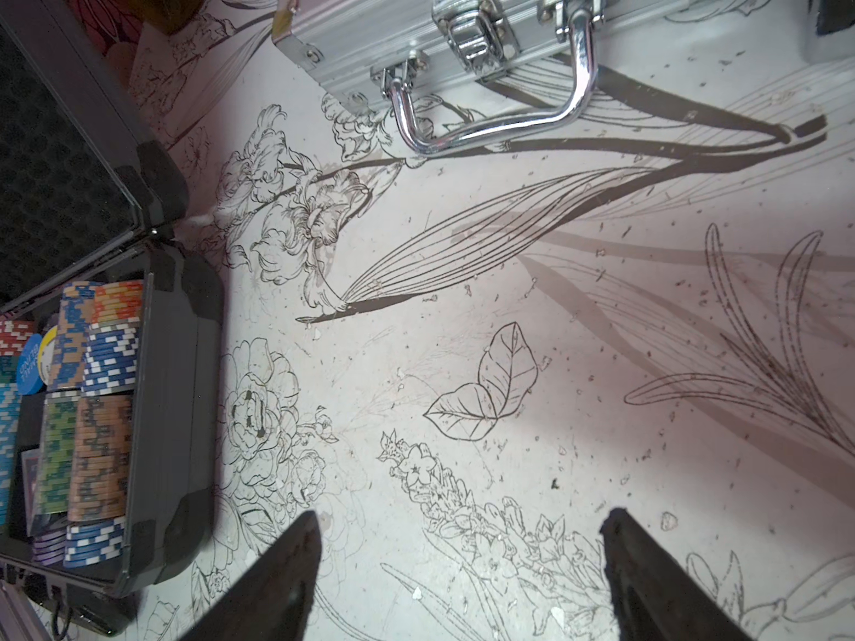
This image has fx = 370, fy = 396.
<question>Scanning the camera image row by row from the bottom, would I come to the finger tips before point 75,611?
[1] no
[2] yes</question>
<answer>[1]</answer>
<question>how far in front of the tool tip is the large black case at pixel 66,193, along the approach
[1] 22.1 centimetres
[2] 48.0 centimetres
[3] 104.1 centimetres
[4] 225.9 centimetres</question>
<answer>[1]</answer>
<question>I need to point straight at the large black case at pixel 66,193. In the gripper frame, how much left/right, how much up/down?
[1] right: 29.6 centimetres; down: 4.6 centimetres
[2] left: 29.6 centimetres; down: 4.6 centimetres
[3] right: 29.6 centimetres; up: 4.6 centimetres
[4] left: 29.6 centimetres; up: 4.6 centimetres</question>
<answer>[4]</answer>
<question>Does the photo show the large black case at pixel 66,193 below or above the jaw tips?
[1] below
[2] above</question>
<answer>[2]</answer>
